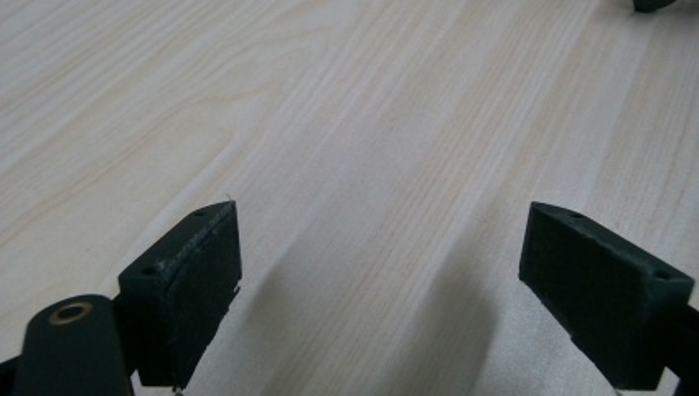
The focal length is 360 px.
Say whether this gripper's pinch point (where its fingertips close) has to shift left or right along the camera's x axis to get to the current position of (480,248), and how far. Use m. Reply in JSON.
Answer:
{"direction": "right", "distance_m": 0.034}

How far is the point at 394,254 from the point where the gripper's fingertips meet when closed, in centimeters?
1.3

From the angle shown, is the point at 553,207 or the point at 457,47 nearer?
the point at 553,207

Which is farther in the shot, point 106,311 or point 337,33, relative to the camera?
point 337,33

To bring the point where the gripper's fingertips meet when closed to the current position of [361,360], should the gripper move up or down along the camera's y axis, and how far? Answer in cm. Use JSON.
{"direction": "down", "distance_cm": 4.0}

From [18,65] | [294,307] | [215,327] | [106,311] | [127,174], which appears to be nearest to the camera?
[106,311]

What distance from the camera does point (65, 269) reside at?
11.6 cm

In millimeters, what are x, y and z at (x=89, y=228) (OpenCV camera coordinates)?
(-90, 10, 123)

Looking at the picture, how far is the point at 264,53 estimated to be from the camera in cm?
15.8

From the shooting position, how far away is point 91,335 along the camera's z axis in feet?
0.180

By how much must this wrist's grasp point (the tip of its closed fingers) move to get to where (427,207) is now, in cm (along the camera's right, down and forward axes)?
(1.8, -0.4, 1.3)

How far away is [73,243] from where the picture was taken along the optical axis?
120 millimetres

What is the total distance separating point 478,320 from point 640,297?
5.2cm

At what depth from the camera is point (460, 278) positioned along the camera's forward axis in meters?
0.115

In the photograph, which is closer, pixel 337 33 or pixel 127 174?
pixel 127 174

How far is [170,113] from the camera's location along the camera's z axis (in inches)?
5.68

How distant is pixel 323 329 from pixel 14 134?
0.471 feet

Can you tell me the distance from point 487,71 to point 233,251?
0.128 m

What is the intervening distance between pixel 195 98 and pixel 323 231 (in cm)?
8.0

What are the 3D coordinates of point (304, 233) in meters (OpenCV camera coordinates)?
(-0.015, 0.012, 0.122)

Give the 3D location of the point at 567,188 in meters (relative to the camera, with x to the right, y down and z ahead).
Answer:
(0.079, -0.003, 0.129)

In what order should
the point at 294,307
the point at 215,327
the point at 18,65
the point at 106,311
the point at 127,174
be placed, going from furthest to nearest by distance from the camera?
1. the point at 18,65
2. the point at 127,174
3. the point at 294,307
4. the point at 215,327
5. the point at 106,311

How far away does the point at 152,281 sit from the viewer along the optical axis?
6.2 centimetres

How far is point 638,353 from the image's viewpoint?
65 mm

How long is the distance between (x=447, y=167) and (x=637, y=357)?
81 mm

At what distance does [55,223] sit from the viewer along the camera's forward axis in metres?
0.123

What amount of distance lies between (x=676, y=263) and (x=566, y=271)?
70 mm
